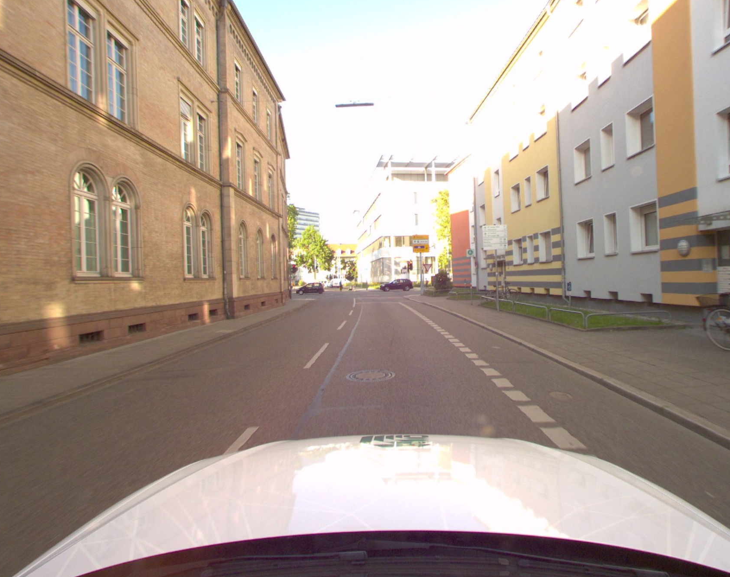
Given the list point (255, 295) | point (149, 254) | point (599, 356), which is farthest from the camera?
point (255, 295)

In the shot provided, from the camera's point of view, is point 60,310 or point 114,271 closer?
point 60,310

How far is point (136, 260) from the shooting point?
12533 mm

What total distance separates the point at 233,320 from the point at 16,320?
976 cm

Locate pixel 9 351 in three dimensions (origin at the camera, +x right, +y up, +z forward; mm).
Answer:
(-6522, -1131, 8170)

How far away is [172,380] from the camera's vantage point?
7325 mm

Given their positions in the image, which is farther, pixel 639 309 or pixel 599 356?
pixel 639 309

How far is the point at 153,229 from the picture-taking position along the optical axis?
1331cm

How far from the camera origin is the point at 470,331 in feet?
38.5

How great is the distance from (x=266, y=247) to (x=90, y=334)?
48.2 feet

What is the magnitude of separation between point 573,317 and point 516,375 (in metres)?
6.74

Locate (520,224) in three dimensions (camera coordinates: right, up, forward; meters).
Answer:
(7.93, 3.24, 20.74)

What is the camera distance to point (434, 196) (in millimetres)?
61443

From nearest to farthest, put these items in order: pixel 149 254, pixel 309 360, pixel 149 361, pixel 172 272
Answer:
pixel 309 360
pixel 149 361
pixel 149 254
pixel 172 272

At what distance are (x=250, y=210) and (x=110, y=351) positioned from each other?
41.7 feet

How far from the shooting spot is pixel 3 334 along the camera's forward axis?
807 cm

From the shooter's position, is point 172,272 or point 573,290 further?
point 573,290

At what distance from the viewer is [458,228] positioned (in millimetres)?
40789

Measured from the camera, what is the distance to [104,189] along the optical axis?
437 inches

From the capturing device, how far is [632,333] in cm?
905

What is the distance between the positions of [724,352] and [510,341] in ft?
13.0

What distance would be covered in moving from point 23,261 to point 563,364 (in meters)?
10.4

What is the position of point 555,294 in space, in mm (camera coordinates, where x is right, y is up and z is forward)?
(8302, -260, 17730)
